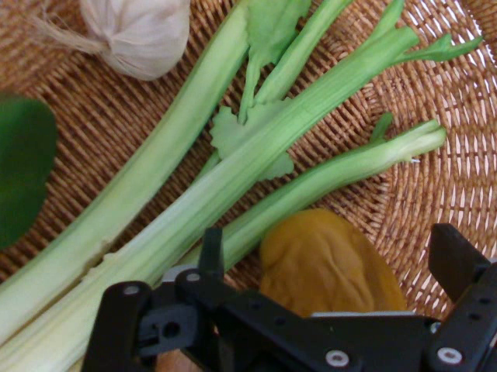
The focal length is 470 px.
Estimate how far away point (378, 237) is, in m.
0.247
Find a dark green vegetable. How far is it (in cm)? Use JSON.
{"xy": [23, 170], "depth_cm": 17.9}
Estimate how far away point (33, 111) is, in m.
0.176
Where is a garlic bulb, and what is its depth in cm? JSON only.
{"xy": [137, 32], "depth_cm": 19.3}
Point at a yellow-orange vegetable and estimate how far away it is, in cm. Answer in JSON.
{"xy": [327, 267], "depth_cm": 18.2}
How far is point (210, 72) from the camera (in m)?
0.217
